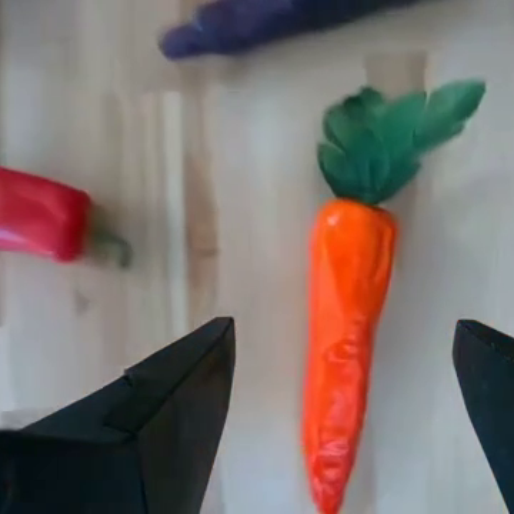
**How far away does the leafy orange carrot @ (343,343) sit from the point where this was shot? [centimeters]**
20.0

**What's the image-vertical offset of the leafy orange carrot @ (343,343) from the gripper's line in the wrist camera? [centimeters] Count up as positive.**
-4.6

